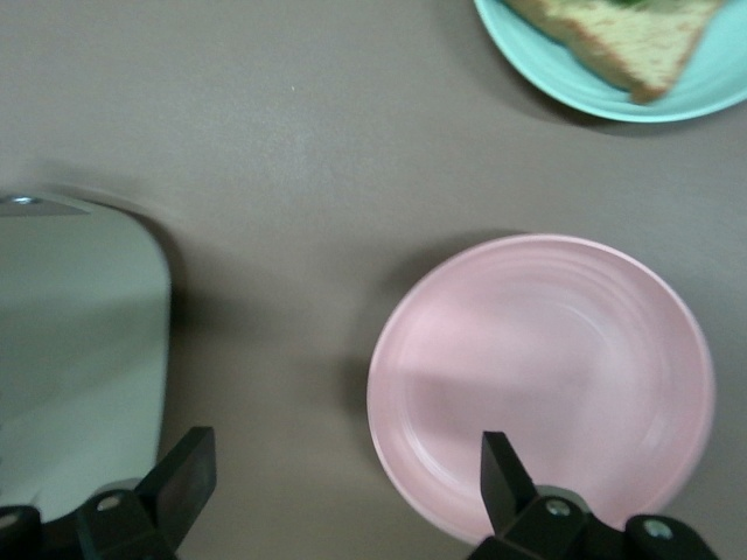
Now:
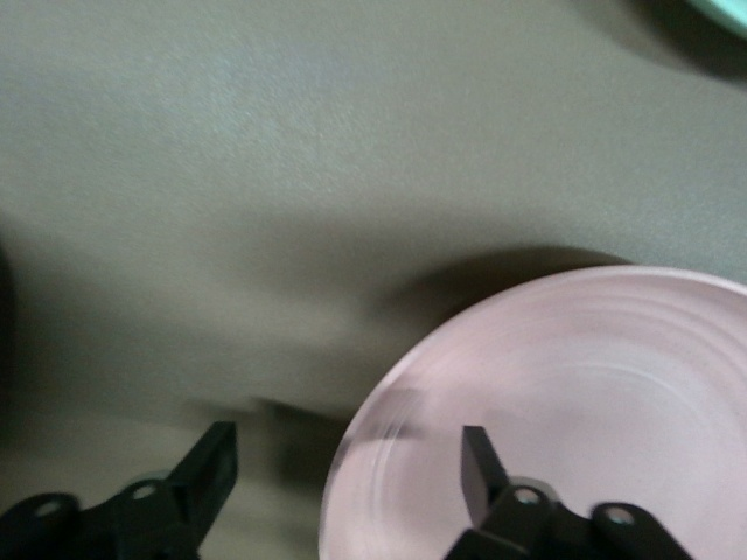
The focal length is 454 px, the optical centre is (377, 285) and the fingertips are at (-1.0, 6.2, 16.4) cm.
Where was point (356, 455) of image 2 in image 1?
[380, 383]
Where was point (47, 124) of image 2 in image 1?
[205, 181]
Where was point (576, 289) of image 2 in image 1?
[500, 252]
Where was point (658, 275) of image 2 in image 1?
[550, 240]
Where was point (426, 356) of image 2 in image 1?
[411, 311]
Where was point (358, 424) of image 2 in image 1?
[376, 363]
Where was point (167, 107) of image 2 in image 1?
[270, 167]
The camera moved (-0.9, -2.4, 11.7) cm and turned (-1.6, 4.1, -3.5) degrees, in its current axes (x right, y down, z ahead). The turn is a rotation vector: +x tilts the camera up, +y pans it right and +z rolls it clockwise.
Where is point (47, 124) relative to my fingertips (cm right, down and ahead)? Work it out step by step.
Match in image 1: (205, 181)
Lens distortion: small
Corrected for the turn = (205, 181) rotated by (1.6, -4.1, 3.5) degrees = (173, 152)
Disparity in x = 173 - 47 = 126 px
Pixels from centre = 173 - 377 = -204 px
Depth = (focal length × move right - pixels from centre × move ahead) / disparity = (454 × (-0.9) - (-204) × 11.7) / 126 = (-408.6 - (-2386.8)) / 126 = 1978.2 / 126 = 15.7 cm
Right of the camera ≈ -11.6 cm
Down from the camera ≈ -5.6 cm
From the fingertips = (right, down, depth) - fingertips = (-11.6, -5.6, 15.7) - (-1.0, 6.2, 16.4) = (-10.6, -11.8, -0.7) cm
Is that point where the fingertips would close? no
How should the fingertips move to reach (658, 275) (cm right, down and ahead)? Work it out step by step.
Match in image 1: (550, 240)
Lens distortion: small
Corrected for the turn = (550, 240) rotated by (1.6, -4.1, 3.5) degrees = (517, 238)
Disparity in x = 517 - 658 = -141 px
Pixels from centre = 517 - 377 = 140 px
Depth = (focal length × move right - pixels from centre × move ahead) / disparity = (454 × (-0.9) - 140 × 11.7) / (-141) = (-408.6 - 1638) / (-141) = -2046.6 / (-141) = 14.5 cm
Right of the camera = (x - centre x) × depth / focal length = (658 - 377) × 14.5 / 454 = 9.0 cm
Down from the camera = (y - centre y) × depth / focal length = (275 - 285) × 14.5 / 454 = -0.3 cm
From the fingertips = (right, down, depth) - fingertips = (9.0, -0.3, 14.5) - (-1.0, 6.2, 16.4) = (10.0, -6.5, -1.9) cm
Is that point where the fingertips would close? no
